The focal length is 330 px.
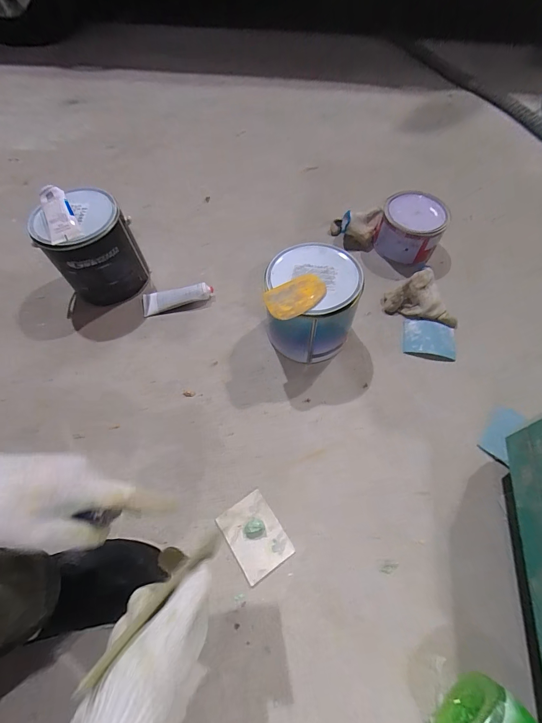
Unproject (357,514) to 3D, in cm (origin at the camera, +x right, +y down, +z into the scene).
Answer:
(12.8, 22.4, 48.6)

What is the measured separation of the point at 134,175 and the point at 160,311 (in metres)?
0.458

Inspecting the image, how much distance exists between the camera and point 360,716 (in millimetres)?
383

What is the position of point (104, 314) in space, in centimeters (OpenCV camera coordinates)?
(-33.9, -9.5, 67.0)

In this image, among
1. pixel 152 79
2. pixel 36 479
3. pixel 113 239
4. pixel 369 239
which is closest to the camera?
pixel 36 479

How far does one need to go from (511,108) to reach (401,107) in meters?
0.364

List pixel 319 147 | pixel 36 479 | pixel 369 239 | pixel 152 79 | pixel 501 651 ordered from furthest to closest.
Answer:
pixel 152 79 → pixel 319 147 → pixel 369 239 → pixel 501 651 → pixel 36 479

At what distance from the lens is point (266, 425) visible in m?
0.556

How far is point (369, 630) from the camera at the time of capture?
420 millimetres

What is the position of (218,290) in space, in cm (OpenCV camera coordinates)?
(-11.2, -15.2, 70.2)

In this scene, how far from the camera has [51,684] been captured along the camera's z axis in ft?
1.339

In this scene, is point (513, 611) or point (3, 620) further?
point (513, 611)

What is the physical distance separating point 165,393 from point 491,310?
2.233 feet

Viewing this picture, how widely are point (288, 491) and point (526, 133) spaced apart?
1248 millimetres

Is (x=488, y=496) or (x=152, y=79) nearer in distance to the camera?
(x=488, y=496)

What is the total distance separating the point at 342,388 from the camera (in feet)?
1.920

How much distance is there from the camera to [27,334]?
25.83 inches

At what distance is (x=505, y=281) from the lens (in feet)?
2.372

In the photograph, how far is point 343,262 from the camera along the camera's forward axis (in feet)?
1.751

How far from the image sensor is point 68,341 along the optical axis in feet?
2.110

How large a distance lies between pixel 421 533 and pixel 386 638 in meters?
0.135

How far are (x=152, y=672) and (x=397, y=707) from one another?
1.087ft

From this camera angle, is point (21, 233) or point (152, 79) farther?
point (152, 79)
